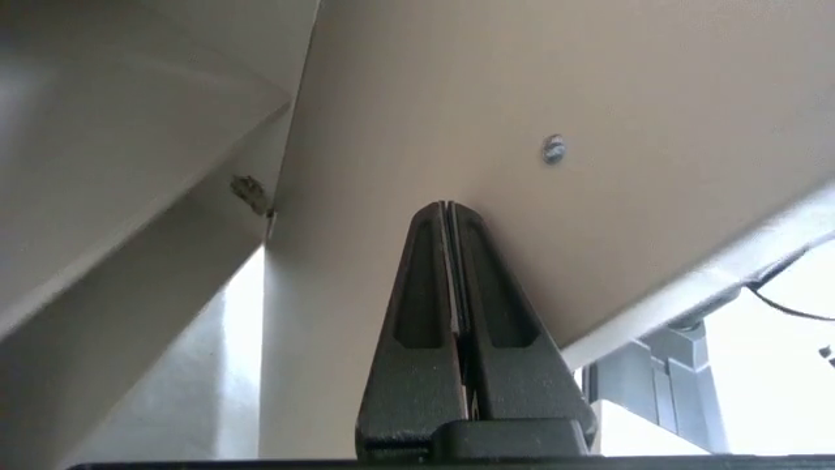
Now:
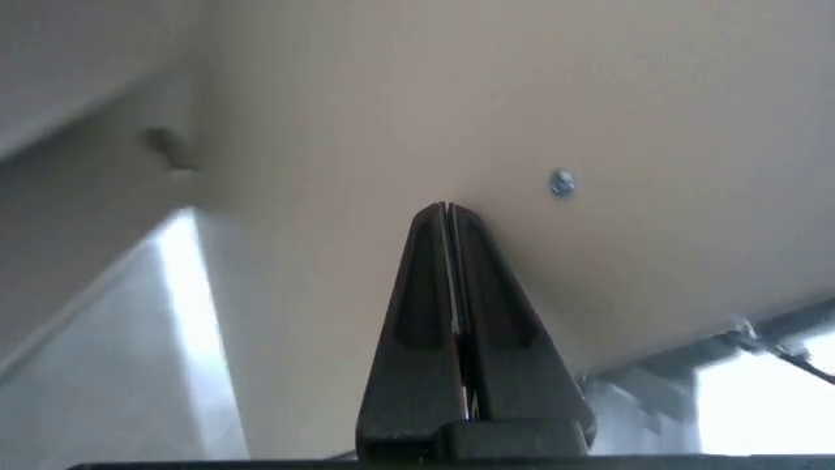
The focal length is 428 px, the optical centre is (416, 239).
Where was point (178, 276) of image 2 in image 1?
[246, 313]
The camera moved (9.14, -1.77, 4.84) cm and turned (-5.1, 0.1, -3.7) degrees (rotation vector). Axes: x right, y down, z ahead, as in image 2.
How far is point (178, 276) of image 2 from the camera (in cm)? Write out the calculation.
Same point in image 1: (246, 313)
Lens distortion: small
Corrected for the turn = (246, 313) rotated by (5.1, -0.1, 3.7) degrees = (244, 263)
Parallax in x = 244 − 178 = 66 px
Pixels from centre = 244 − 416 = -172 px
Depth = (focal length × move right − pixels from centre × move ahead) / parallax = (428 × 9.14 − (-172) × 4.84) / 66 = (3911.92 − (-832.48)) / 66 = 4744.4 / 66 = 71.9 cm
